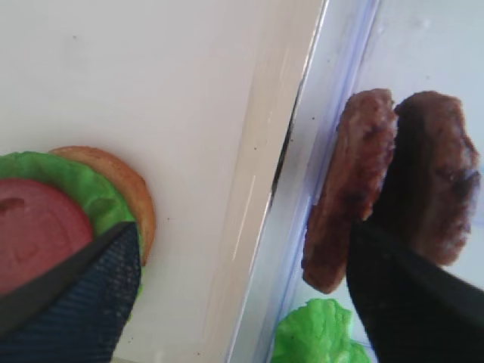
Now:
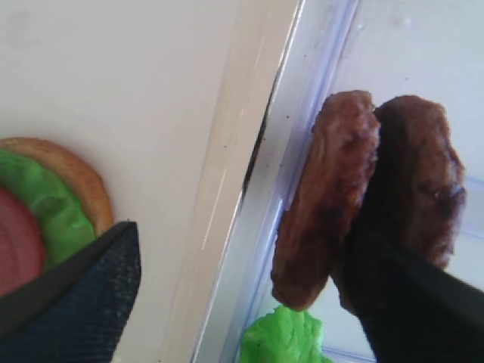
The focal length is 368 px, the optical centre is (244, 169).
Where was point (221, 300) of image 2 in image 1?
[255, 294]
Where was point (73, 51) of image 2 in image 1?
[119, 67]
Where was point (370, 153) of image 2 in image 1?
[389, 142]
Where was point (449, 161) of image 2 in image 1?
[464, 148]
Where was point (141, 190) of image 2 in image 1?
[180, 191]
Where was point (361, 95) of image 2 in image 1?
[381, 92]
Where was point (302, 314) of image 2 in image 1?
[332, 305]
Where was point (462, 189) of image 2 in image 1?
[476, 172]
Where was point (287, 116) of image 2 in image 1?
[313, 118]
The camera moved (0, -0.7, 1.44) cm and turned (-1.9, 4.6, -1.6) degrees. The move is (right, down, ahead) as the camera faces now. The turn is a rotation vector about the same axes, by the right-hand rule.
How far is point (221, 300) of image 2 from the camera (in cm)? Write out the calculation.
In image 1: (255, 294)
Lens distortion: small
Corrected for the turn = (255, 294) rotated by (1.9, -4.6, 1.6) degrees = (222, 281)
Shift in y = 281 - 300 = -19 px
Pixels from centre = 281 - 169 = 112 px
Depth = (focal length · move down - pixels from centre · move ahead) / shift = (368 · (-0.7) - 112 · 1.44) / (-19) = (-257.6 - 161.28) / (-19) = -418.88 / (-19) = 22.0 cm
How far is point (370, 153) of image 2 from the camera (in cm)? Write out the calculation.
In image 1: (389, 142)
Lens distortion: small
Corrected for the turn = (389, 142) rotated by (1.9, -4.6, 1.6) degrees = (357, 134)
Shift in y = 134 - 153 = -19 px
Pixels from centre = 134 - 169 = -35 px
Depth = (focal length · move down - pixels from centre · move ahead) / shift = (368 · (-0.7) - (-35) · 1.44) / (-19) = (-257.6 - (-50.4)) / (-19) = -207.2 / (-19) = 10.9 cm
